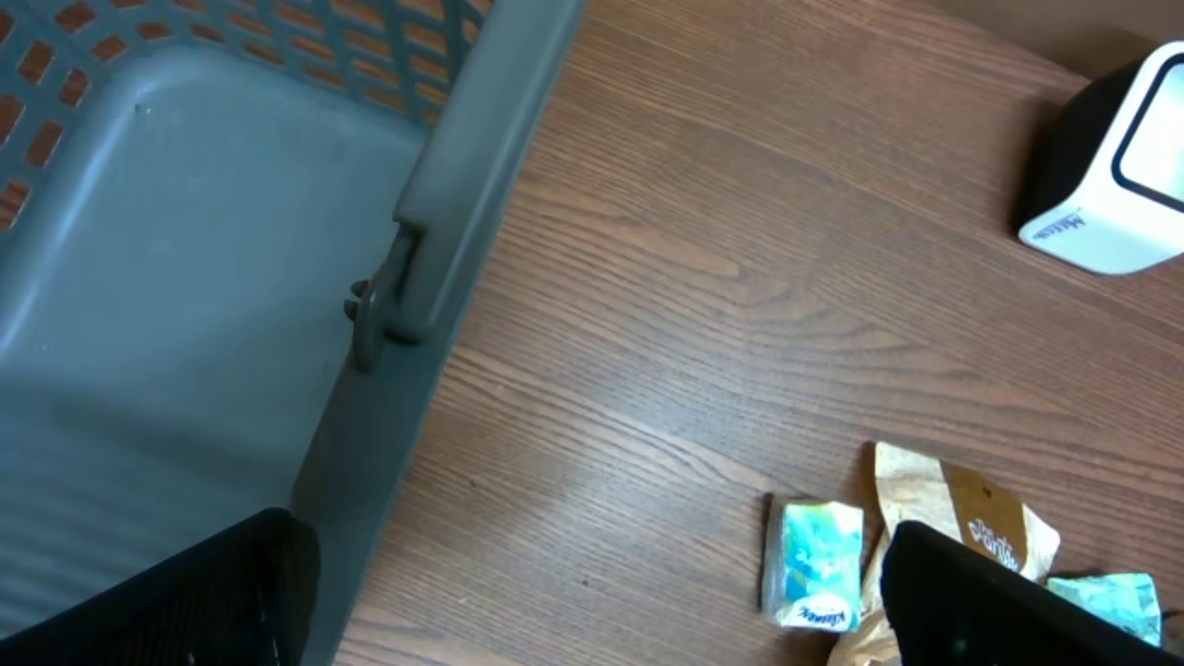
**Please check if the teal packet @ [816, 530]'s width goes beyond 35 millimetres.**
Yes

